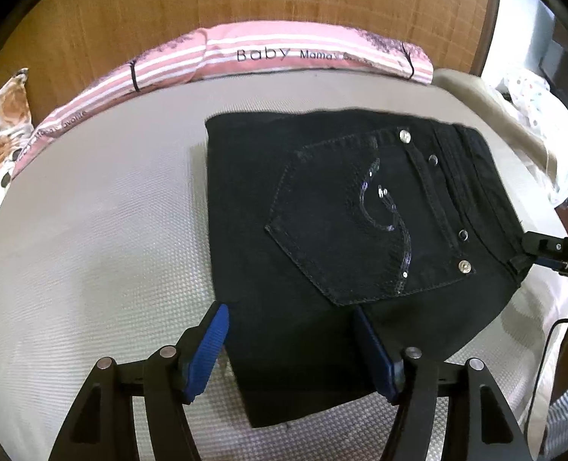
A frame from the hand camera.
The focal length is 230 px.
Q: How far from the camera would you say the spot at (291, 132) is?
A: about 16.0cm
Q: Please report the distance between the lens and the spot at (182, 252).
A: about 15.8cm
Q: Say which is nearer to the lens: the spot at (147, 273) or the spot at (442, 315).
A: the spot at (442, 315)
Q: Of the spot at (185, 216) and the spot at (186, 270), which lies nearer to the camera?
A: the spot at (186, 270)
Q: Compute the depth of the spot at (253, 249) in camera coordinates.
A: about 13.7cm
